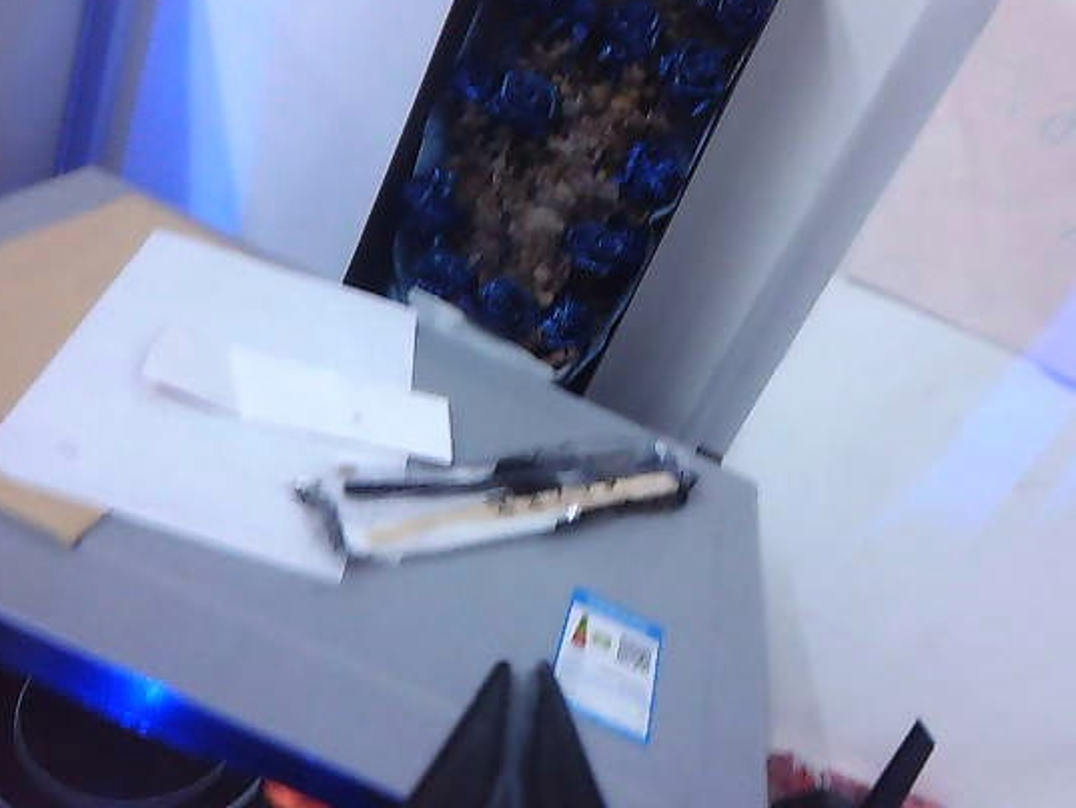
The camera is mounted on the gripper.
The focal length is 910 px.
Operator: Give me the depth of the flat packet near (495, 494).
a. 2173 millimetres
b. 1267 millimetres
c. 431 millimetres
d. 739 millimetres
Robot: c. 431 millimetres
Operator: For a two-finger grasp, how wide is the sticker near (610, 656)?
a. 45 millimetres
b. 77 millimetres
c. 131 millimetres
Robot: a. 45 millimetres
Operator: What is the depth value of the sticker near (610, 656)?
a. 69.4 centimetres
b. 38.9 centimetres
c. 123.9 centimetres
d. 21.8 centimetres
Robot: b. 38.9 centimetres
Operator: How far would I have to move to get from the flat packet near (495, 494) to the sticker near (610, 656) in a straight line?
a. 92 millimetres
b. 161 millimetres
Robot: a. 92 millimetres
